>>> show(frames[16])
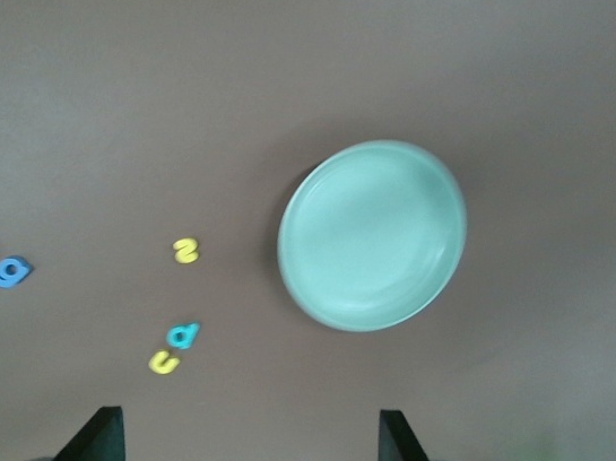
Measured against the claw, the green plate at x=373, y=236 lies right.
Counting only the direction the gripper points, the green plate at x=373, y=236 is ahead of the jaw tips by thirty-one centimetres.
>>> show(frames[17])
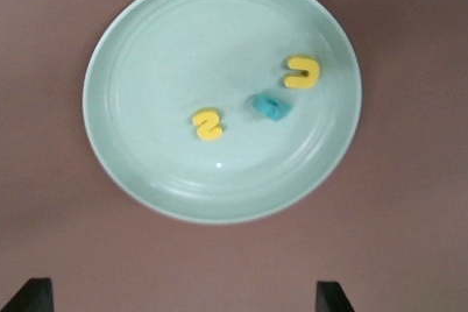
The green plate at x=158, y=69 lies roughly nineteen centimetres from the fingertips.
